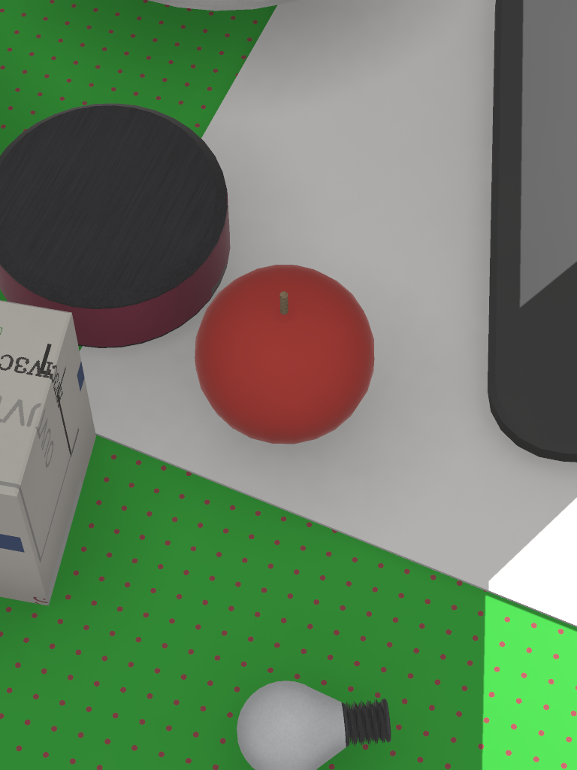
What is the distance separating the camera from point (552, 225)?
2.290 feet

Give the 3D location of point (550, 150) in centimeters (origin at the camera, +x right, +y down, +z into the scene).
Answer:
(9.5, -8.5, 71.4)

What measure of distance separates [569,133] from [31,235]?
0.658ft

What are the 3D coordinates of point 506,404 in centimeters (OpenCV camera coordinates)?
(7.3, 0.7, 66.3)

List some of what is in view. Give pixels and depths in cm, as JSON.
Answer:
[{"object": "can", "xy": [113, 222], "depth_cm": 67.0}]

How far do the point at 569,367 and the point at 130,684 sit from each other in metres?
0.183

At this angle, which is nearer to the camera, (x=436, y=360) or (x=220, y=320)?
(x=220, y=320)

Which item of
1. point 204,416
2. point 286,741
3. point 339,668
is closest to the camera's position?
point 286,741

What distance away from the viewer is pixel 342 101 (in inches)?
29.04

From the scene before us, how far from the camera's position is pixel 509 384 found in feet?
2.188

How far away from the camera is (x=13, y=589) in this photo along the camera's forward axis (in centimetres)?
63.4

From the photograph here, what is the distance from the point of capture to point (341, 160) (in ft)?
2.377

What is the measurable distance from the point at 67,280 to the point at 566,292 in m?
0.173

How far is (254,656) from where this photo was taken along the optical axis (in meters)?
0.632

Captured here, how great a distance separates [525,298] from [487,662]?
0.131m

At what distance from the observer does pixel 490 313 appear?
68.3cm

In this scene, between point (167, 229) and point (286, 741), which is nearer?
point (286, 741)

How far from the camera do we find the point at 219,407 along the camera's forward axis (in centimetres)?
64.2
